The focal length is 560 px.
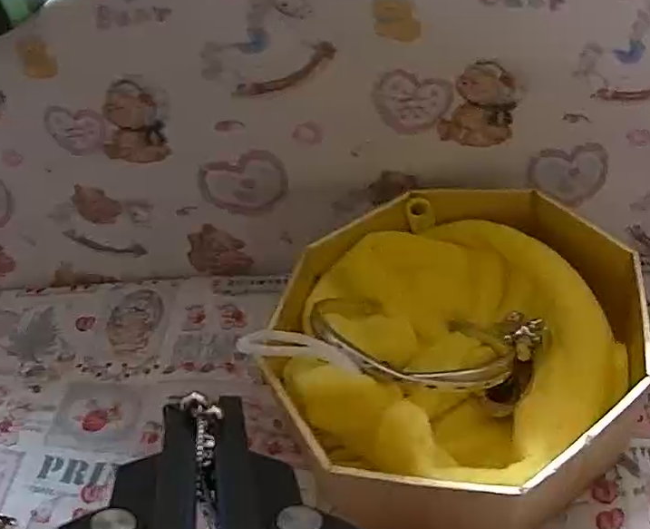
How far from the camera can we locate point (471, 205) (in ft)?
0.686

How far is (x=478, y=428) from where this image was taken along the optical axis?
163 mm

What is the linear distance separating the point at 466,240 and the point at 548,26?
8.6 centimetres

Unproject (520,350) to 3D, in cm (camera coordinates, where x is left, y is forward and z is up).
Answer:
(-6.4, 17.0, -2.7)

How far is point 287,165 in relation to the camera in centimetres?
21.5

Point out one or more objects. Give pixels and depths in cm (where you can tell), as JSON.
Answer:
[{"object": "raised back ledge", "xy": [387, 93], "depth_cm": 19.2}, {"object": "thin silver chain", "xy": [203, 436]}, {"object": "gold octagonal box", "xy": [617, 429], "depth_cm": 13.2}]

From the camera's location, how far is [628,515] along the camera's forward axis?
139 mm

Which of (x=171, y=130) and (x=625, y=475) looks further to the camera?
(x=171, y=130)

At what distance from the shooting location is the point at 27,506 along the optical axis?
17.5cm

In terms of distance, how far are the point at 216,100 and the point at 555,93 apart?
12.5cm

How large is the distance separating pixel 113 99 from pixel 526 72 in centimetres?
15.3

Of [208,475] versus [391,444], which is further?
[391,444]

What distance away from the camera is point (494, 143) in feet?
0.668

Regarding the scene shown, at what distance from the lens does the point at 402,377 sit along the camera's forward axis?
14.9 centimetres

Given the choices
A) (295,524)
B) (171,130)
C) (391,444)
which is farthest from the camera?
(171,130)

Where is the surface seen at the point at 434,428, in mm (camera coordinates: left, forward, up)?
(-35, 163, -49)

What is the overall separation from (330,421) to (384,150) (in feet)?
0.348

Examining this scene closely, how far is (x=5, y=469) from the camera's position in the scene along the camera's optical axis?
18.9 centimetres
